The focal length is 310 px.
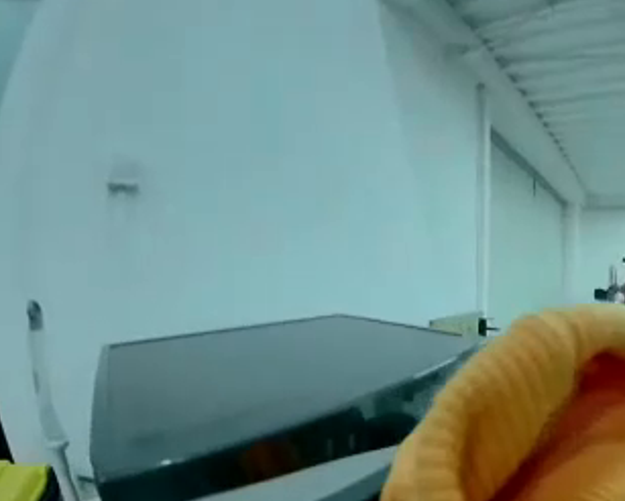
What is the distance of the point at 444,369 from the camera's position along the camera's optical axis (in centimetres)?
37.9

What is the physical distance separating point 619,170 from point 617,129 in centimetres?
126.8

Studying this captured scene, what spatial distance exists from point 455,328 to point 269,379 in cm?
148.0

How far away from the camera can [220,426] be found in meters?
0.267

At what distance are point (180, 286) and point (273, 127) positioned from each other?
581mm

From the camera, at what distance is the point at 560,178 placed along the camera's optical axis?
3.139 m

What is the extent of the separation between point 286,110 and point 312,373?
0.970 metres

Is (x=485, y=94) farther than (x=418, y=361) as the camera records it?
Yes

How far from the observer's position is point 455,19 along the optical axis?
1.556 metres

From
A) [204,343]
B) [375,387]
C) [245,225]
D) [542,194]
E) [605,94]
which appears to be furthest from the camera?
[542,194]

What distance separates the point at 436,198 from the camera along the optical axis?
1590 mm

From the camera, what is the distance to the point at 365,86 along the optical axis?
1314 millimetres

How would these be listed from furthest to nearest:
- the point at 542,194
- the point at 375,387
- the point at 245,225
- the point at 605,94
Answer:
the point at 542,194 → the point at 605,94 → the point at 245,225 → the point at 375,387

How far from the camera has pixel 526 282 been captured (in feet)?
8.888

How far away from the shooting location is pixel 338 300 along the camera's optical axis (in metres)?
1.214

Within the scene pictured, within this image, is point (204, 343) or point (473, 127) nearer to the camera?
point (204, 343)

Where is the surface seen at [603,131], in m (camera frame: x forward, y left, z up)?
(2.137, -2.812, 1.417)

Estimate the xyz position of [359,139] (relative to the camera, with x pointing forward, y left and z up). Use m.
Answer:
(1.292, -0.174, 0.469)

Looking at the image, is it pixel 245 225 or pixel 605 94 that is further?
pixel 605 94

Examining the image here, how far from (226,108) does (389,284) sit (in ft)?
3.055

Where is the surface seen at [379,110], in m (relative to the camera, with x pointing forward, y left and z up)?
(1.358, -0.265, 0.641)

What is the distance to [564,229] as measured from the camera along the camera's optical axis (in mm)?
3524

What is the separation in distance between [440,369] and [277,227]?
810 mm
